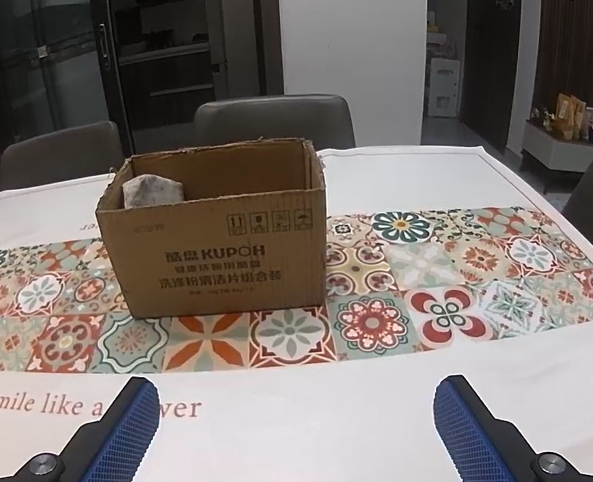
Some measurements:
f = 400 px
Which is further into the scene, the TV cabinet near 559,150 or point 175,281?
The TV cabinet near 559,150 is deeper.
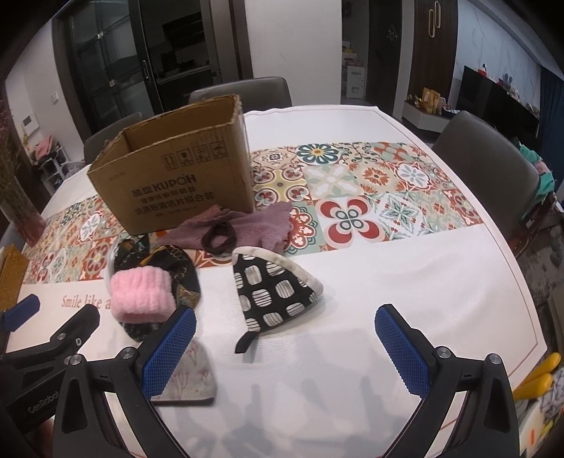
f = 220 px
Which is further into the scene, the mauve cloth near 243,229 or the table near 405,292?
The mauve cloth is deeper.
